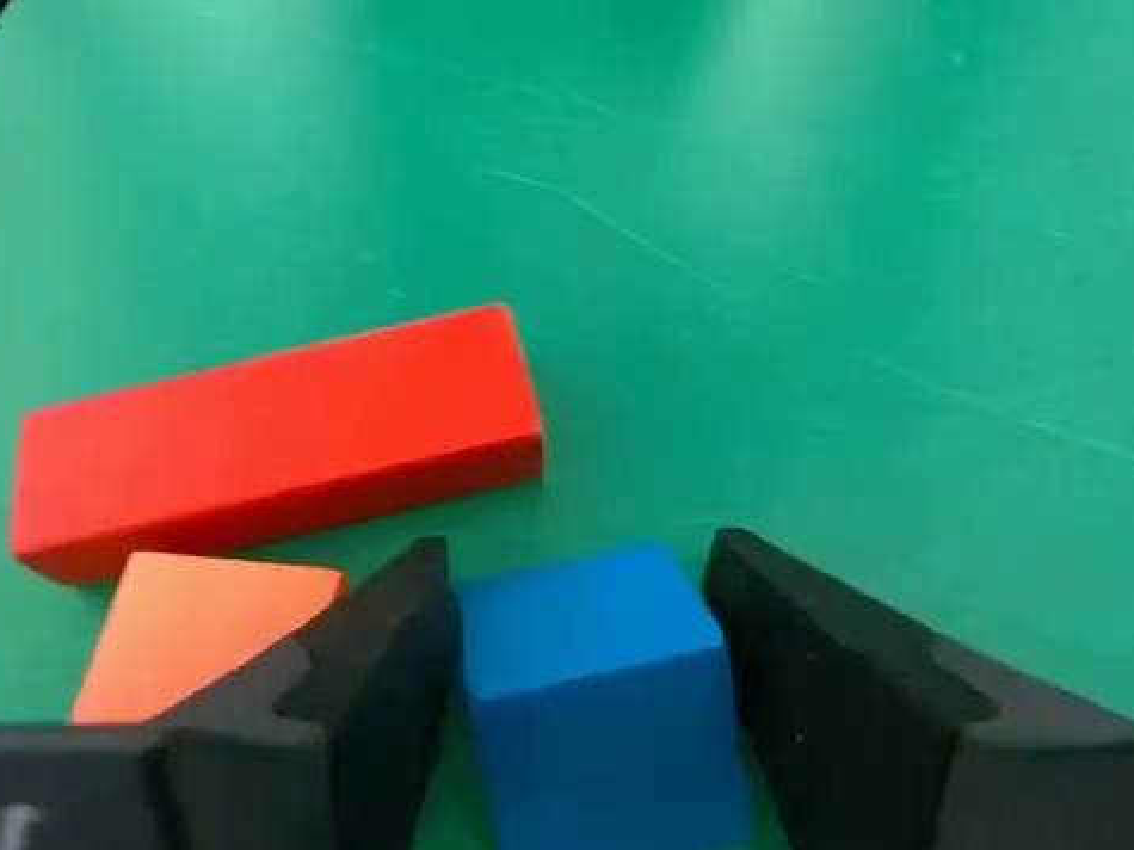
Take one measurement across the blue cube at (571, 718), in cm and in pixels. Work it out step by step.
Physical size ≈ 3.0 cm
Edges: (476, 735), (732, 691)
Size in pixels = √((732 − 476)² + (735 − 691)²) = 260 px
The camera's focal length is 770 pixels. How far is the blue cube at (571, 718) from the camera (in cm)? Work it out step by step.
Distance from the camera = focal length × physical size / size in pixels = 770 × 3.0 / 260 = 8.9 cm
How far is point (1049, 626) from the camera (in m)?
0.098
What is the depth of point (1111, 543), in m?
0.102
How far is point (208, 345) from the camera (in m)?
0.127
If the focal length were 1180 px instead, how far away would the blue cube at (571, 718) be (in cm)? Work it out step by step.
Distance from the camera = focal length × physical size / size in pixels = 1180 × 3.0 / 260 = 13.6 cm
